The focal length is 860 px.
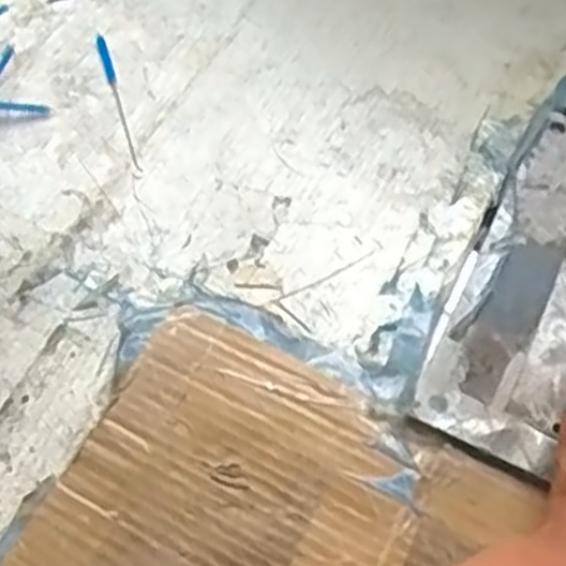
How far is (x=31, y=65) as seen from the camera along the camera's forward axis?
1.874ft

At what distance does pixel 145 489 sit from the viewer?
1.363 feet

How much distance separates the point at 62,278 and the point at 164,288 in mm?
59

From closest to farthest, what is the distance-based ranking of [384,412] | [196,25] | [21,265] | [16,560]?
1. [16,560]
2. [384,412]
3. [21,265]
4. [196,25]

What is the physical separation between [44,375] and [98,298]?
0.174 ft

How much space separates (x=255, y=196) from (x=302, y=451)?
0.161 m

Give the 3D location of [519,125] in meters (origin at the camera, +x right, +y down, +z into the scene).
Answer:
(0.147, -0.099, 0.544)

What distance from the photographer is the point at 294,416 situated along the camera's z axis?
43.6 centimetres

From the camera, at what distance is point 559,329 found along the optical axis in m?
0.459

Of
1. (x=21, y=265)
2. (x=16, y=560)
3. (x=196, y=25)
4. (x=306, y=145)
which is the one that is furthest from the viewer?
(x=196, y=25)

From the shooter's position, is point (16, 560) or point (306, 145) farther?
point (306, 145)

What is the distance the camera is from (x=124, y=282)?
48.0 cm

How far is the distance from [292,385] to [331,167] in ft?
0.498

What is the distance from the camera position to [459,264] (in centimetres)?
49.2

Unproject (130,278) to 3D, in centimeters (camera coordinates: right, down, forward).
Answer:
(-8.7, -0.3, 48.2)

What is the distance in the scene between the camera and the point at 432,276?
0.487 m

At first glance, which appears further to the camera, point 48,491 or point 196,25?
point 196,25

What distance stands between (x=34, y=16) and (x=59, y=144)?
5.04 inches

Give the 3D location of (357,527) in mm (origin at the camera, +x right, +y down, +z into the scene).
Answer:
(33, 112, 411)

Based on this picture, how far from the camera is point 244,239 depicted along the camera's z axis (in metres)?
0.496

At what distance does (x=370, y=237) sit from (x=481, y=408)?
119mm

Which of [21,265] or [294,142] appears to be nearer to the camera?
[21,265]

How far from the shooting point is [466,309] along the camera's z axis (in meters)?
0.465
